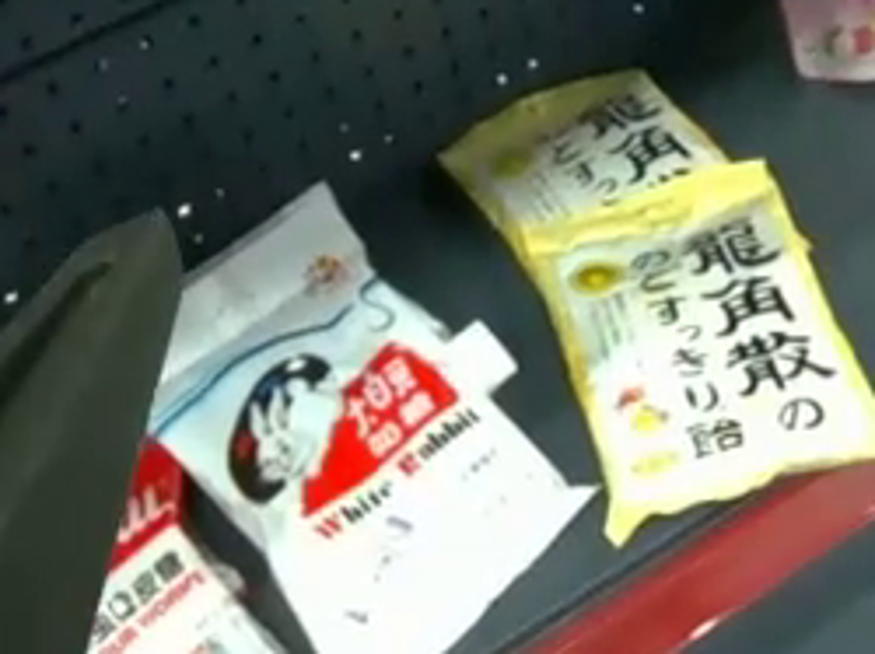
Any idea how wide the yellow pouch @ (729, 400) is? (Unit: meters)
0.122 meters
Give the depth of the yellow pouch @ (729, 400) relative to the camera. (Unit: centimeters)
51.8 centimeters
